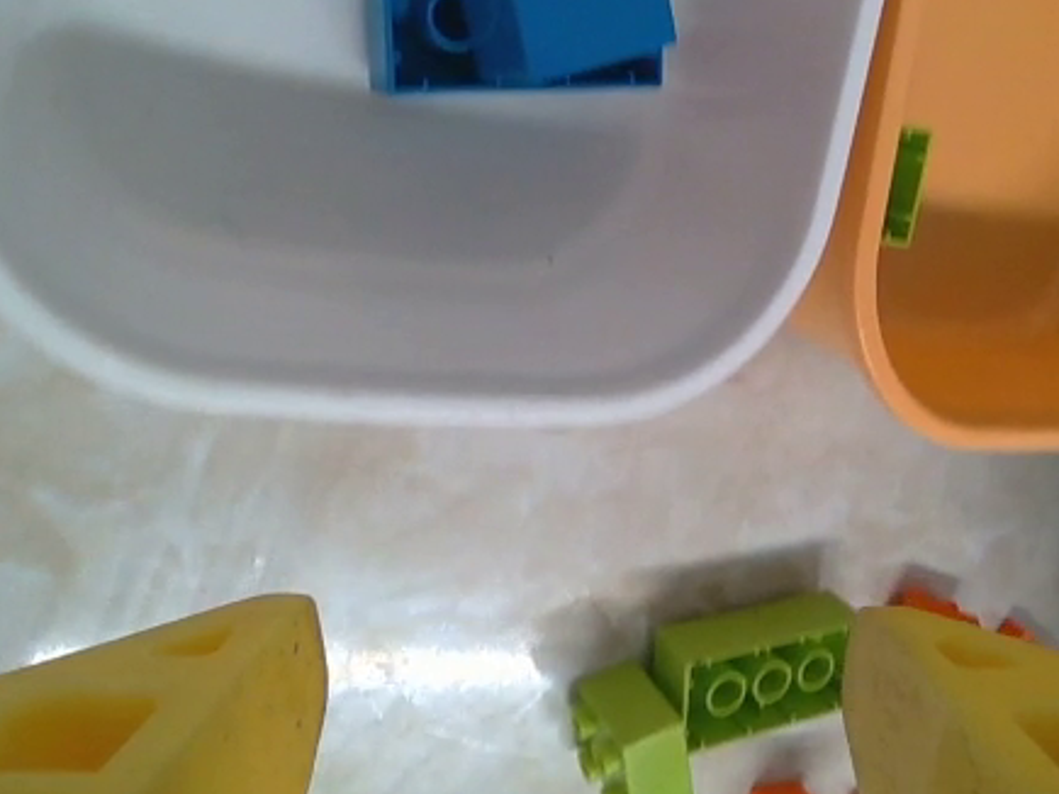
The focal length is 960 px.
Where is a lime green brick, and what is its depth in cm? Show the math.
Location: (760, 668)
Edge pixels: (746, 610), (772, 729)
Size in pixels = √((772 - 746)² + (729 - 610)²) = 122 px
True size ≈ 3.7 cm
Distance = focal length · true size / size in pixels = 960 · 3.7 / 122 = 29.1 cm
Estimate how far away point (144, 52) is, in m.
0.197
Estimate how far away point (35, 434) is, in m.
0.207
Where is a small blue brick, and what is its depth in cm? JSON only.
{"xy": [583, 15], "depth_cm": 17.6}
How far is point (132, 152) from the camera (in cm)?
19.9
